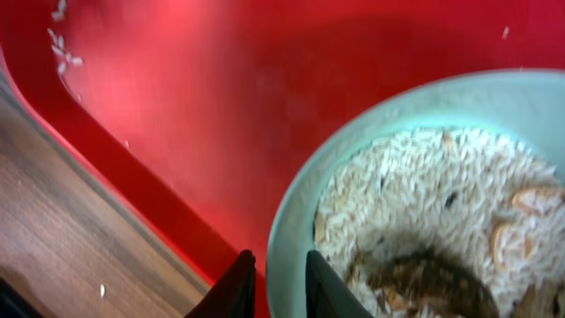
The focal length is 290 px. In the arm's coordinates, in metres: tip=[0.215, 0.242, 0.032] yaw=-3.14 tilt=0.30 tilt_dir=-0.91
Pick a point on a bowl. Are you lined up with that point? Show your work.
Bowl: at (508, 102)
Spot straight below the gripper: (286, 244)
Error right in the picture ≈ 0.070 m
Error up in the picture ≈ 0.053 m
Picture right, in the arm's axes = (cos(yaw), sin(yaw)) = (cos(-3.14), sin(-3.14)) = (-1.000, -0.002)
Picture up, in the arm's axes = (-sin(yaw), cos(yaw)) = (0.002, -1.000)
Move = error right × picture right + error up × picture up = 0.070 × (-1.000, -0.002) + 0.053 × (0.002, -1.000) = (-0.070, -0.053) m
Goal = tip + move = (0.215, 0.242) + (-0.070, -0.053) = (0.145, 0.189) m
Distance to move = √((-0.070)² + (-0.053)²) = 0.088 m
Lined up (within 0.02 m)? 0.088 ≥ 0.02, so no
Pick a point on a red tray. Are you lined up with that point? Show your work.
Red tray: at (218, 84)
Spot straight below the gripper: (286, 244)
Error right in the picture ≈ -0.036 m
Error up in the picture ≈ 0.060 m
Picture right, in the arm's axes = (cos(yaw), sin(yaw)) = (cos(-3.14), sin(-3.14)) = (-1.000, -0.002)
Picture up, in the arm's axes = (-sin(yaw), cos(yaw)) = (0.002, -1.000)
Move = error right × picture right + error up × picture up = -0.036 × (-1.000, -0.002) + 0.060 × (0.002, -1.000) = (0.036, -0.060) m
Goal = tip + move = (0.215, 0.242) + (0.036, -0.060) = (0.251, 0.182) m
Distance to move = √(0.036² + (-0.060)²) = 0.070 m
Lined up (within 0.02 m)? 0.070 ≥ 0.02, so no
